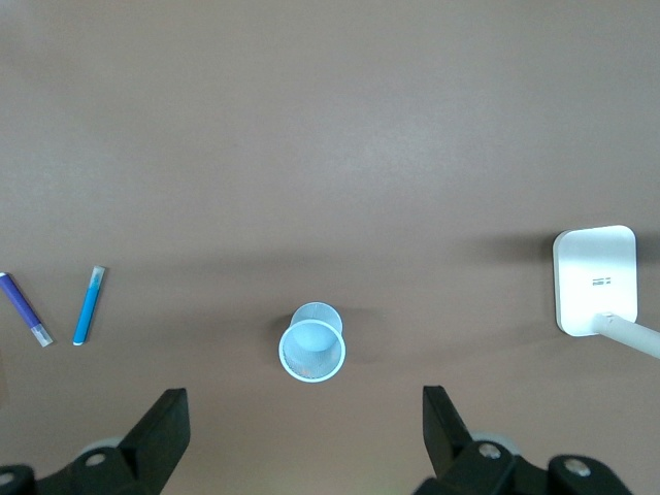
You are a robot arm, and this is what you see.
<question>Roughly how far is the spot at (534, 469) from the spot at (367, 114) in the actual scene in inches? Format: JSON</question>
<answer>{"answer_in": 21.6}</answer>
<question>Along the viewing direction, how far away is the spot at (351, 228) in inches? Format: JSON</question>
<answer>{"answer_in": 24.1}</answer>
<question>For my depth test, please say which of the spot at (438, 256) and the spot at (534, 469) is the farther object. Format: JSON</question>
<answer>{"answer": "spot at (438, 256)"}</answer>
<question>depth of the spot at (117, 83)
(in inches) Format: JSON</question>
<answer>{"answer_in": 23.0}</answer>
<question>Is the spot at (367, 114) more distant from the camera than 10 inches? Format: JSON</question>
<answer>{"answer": true}</answer>
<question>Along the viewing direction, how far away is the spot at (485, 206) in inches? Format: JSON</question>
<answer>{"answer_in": 23.9}</answer>
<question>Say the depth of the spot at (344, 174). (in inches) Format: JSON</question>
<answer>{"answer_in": 23.7}</answer>
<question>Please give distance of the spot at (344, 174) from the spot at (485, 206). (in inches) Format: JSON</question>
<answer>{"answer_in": 8.6}</answer>
